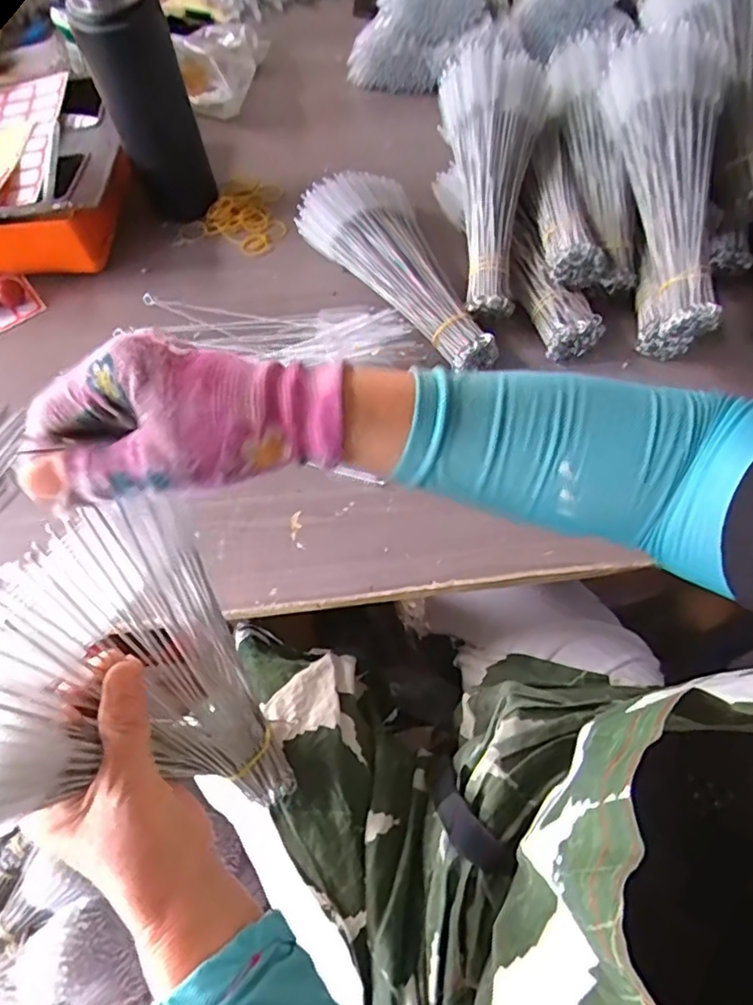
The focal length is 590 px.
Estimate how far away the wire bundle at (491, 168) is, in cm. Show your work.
Endpoints: (491, 23), (491, 316)
True size ≈ 29.0 cm
Size in the image = 316 - 23 = 293 px
Depth = focal length × true size / size in the image = 590 × 29.0 / 293 = 58.4 cm
